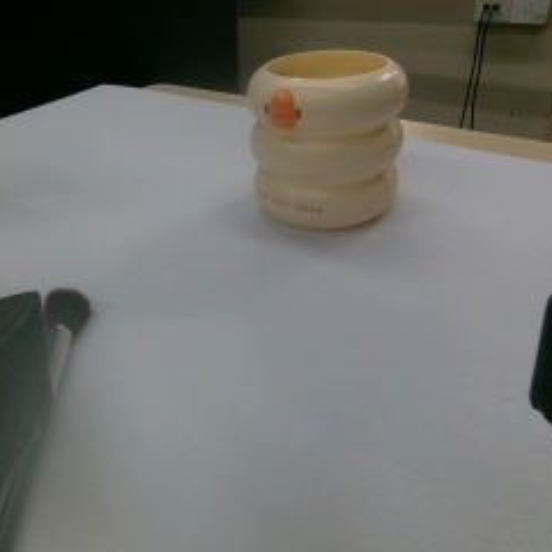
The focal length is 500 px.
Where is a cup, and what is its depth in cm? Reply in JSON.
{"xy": [327, 95], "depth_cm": 28.9}
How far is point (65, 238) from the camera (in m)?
0.363
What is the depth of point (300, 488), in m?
0.191
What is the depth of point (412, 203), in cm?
36.7
